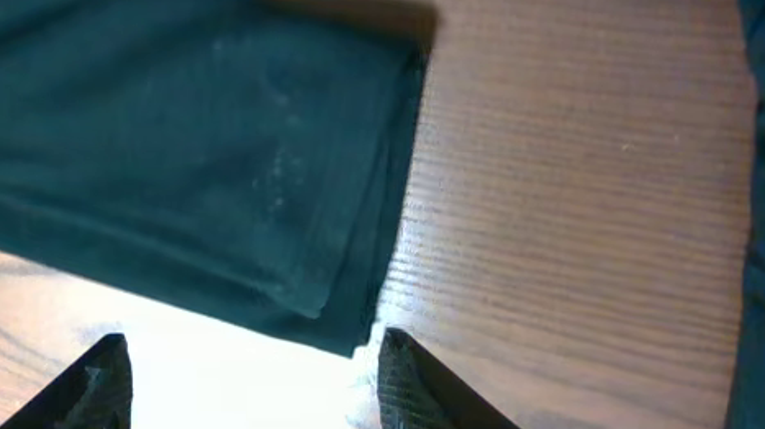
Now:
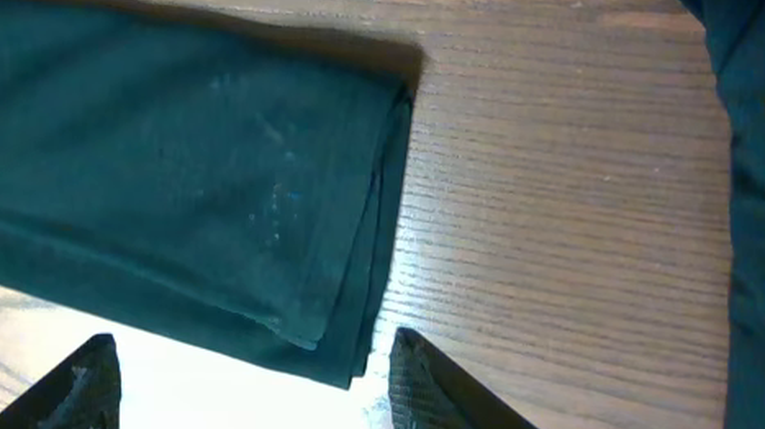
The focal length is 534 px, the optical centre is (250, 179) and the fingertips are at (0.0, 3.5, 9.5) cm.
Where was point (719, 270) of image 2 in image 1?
[737, 243]
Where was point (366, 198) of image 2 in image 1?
[373, 165]
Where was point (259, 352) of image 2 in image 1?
[261, 320]
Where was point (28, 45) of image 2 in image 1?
[24, 6]
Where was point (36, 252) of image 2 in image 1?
[35, 220]
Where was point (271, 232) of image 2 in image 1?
[274, 198]
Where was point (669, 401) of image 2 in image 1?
[676, 375]
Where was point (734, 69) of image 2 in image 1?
out of view
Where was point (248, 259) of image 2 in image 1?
[250, 226]
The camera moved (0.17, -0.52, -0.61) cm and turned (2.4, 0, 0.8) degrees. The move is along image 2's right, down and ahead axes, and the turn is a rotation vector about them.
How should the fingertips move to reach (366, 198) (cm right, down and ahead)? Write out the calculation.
In image 1: (373, 165)
Lens distortion: small, but there's too little parallax to triangulate reliably
Depth: about 22.8 cm
Right of the camera = (x - centre x) * depth / focal length = (366 - 250) * 22.8 / 534 = 5.0 cm
Down from the camera = (y - centre y) * depth / focal length = (198 - 179) * 22.8 / 534 = 0.8 cm
Offset = (right, down, depth) - fingertips = (5.0, 0.8, 22.8) - (0.0, 3.5, 9.5) = (5.0, -2.7, 13.3) cm
Between the fingers? no
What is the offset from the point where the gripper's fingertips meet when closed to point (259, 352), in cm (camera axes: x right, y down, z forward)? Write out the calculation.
In image 1: (261, 320)
Lens distortion: small
With the camera's turn undone = (261, 320) rotated by (-2.4, 0, -0.8) degrees = (263, 344)
Shift in y = 344 - 352 = -8 px, too small to triangulate
Depth: about 26.3 cm
Right of the camera = (x - centre x) * depth / focal length = (259 - 250) * 26.3 / 534 = 0.4 cm
Down from the camera = (y - centre y) * depth / focal length = (352 - 179) * 26.3 / 534 = 8.5 cm
Offset = (right, down, depth) - fingertips = (0.4, 8.5, 26.3) - (0.0, 3.5, 9.5) = (0.4, 5.0, 16.8) cm
Between the fingers? no
